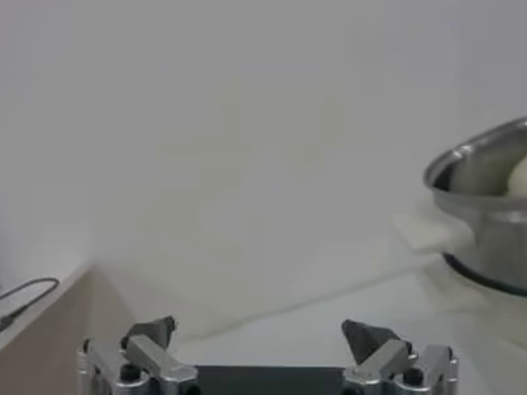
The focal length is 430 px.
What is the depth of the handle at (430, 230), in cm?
34.9
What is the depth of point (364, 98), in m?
0.640
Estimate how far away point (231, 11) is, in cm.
62.3
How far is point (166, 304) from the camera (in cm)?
74.1
